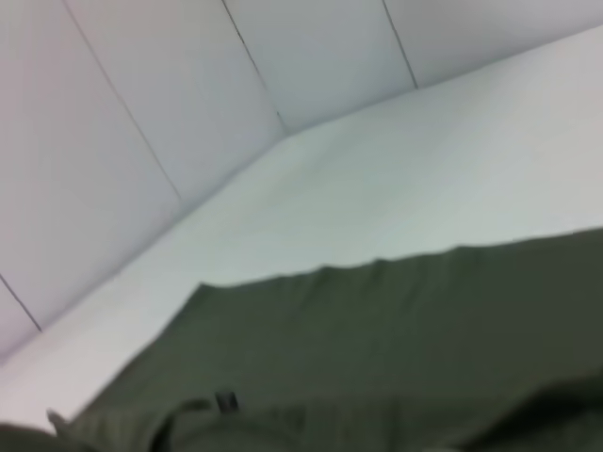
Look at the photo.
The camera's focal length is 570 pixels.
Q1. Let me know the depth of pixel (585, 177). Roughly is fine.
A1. 0.52 m

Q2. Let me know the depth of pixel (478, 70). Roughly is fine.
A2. 1.12 m

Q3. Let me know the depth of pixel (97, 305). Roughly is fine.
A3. 0.93 m

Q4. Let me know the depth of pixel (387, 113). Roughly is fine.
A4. 1.15 m

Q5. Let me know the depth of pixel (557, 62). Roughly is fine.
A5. 0.90 m

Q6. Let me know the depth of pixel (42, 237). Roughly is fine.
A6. 0.98 m

